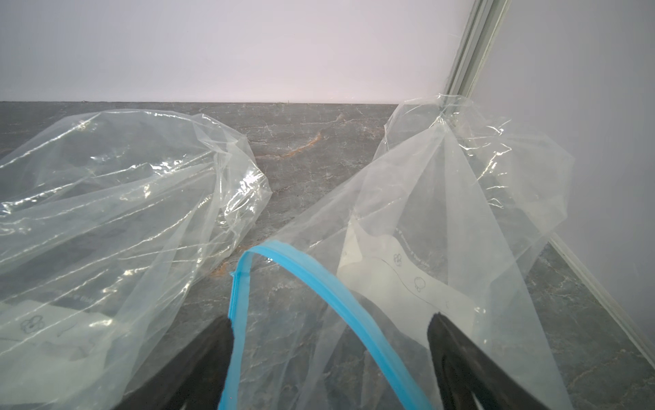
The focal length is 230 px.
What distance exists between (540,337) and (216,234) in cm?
26.4

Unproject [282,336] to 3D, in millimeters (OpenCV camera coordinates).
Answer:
(-32, 88, 158)

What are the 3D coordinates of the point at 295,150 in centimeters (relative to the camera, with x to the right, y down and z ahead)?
(-4.5, -6.2, 31.1)

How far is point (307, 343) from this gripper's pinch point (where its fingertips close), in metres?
0.074

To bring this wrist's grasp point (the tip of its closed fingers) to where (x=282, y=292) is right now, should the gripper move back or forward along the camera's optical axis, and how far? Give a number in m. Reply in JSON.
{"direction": "forward", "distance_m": 0.084}

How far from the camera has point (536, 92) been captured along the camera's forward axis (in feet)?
1.079

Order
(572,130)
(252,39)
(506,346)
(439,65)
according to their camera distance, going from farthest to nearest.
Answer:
(439,65) > (252,39) > (572,130) > (506,346)

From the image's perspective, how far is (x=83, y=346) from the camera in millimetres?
149

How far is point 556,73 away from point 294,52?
0.378 m

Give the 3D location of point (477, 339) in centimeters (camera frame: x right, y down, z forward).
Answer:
(10.5, 9.2, 16.3)

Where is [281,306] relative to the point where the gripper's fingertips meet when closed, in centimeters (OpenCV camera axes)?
(-3.6, 2.4, 7.7)

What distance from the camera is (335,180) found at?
0.271 meters

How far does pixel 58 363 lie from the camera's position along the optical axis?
0.470 ft

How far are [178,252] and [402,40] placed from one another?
432 millimetres

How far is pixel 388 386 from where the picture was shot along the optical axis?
14.1 centimetres

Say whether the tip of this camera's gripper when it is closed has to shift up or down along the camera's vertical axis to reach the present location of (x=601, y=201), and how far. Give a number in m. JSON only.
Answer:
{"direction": "up", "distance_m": 0.048}

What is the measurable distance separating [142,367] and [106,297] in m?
0.064

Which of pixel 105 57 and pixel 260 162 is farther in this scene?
pixel 105 57

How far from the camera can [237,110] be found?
1.250 ft

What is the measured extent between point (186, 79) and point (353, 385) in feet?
1.578

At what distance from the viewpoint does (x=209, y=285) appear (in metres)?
0.181

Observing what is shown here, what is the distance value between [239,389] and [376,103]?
44.5cm

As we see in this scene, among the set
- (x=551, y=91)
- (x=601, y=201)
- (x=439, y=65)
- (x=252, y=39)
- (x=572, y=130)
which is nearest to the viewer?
(x=601, y=201)

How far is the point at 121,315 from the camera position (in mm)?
163

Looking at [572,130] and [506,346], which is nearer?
[506,346]

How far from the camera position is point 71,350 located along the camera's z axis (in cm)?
14.8
